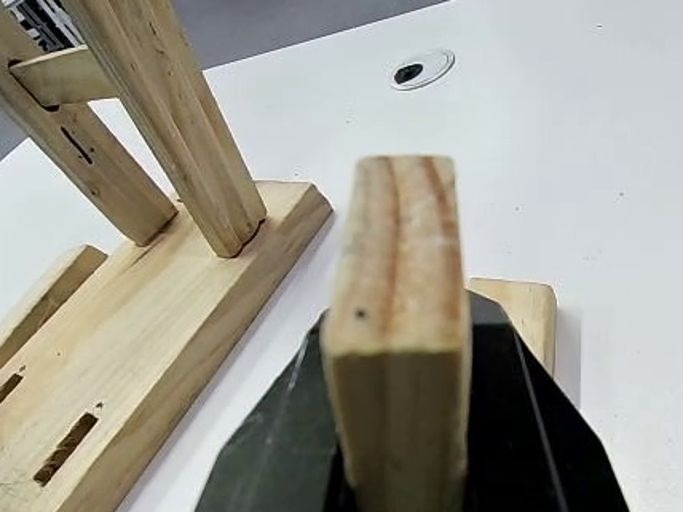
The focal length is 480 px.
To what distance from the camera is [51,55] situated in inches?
11.03

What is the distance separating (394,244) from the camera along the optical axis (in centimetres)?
6.3

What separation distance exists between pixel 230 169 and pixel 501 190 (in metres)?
0.153

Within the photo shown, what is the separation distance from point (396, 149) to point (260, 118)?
195mm

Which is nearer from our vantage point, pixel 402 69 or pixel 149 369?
pixel 149 369

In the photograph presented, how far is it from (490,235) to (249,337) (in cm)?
14.7

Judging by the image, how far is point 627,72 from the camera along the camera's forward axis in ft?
0.934

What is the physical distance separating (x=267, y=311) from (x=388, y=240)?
236mm

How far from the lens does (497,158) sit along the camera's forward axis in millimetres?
288

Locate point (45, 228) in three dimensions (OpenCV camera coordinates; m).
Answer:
(-0.301, -0.027, 0.545)

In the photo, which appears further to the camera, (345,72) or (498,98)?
(345,72)

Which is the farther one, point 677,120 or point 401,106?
point 401,106

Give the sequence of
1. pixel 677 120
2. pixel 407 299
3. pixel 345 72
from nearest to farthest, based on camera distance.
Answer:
pixel 407 299 < pixel 677 120 < pixel 345 72

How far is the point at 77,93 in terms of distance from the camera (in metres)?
0.287

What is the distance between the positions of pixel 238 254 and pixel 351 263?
0.805 feet

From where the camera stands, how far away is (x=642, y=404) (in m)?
0.161

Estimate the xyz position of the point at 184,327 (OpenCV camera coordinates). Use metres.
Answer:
(-0.084, 0.039, 0.274)

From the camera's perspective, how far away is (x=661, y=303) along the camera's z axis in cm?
18.1

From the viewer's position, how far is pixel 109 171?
0.344 meters

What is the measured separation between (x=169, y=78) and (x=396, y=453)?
0.744 feet

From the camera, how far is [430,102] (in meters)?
0.368

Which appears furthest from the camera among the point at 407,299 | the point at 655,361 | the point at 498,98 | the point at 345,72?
the point at 345,72

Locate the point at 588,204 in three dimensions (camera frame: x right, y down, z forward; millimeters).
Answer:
(124, -26, 232)
